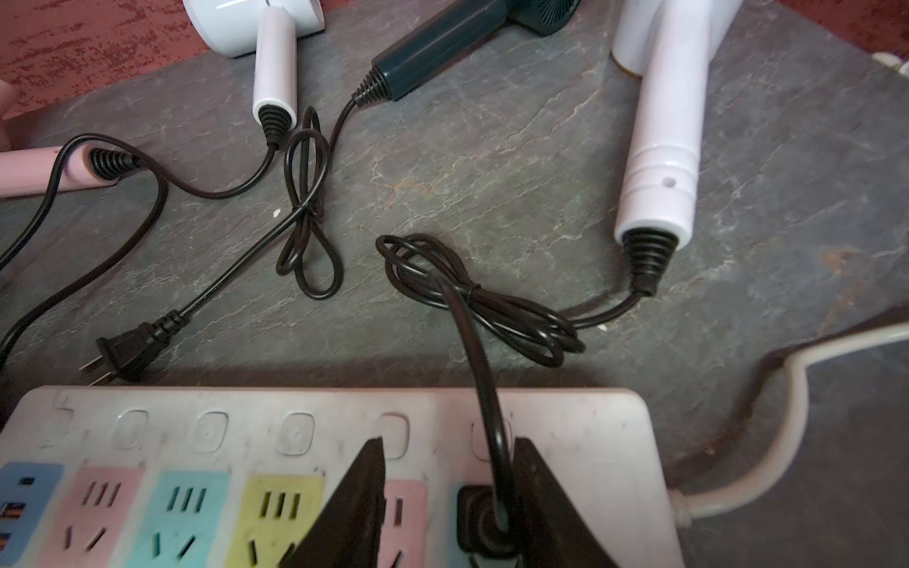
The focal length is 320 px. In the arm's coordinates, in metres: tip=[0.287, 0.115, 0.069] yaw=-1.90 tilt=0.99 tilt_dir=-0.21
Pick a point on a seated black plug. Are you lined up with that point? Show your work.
Seated black plug: at (475, 516)
Where the gripper would land if lowered vertically: (464, 462)
Error right in the picture ≈ 0.004 m
Error up in the picture ≈ -0.015 m
Picture right, in the arm's axes = (cos(yaw), sin(yaw)) = (cos(-1.90), sin(-1.90)) = (-0.323, -0.946)
Picture up, in the arm's axes = (-sin(yaw), cos(yaw)) = (0.946, -0.323)
Move = error right × picture right + error up × picture up = 0.004 × (-0.323, -0.946) + (-0.015) × (0.946, -0.323) = (-0.015, 0.001) m
New position = tip + move = (0.287, 0.115) + (-0.015, 0.001) = (0.272, 0.116) m
Distance to move = √((-0.015)² + 0.001²) = 0.015 m
Lined up (within 0.02 m)? 0.015 < 0.02, so yes
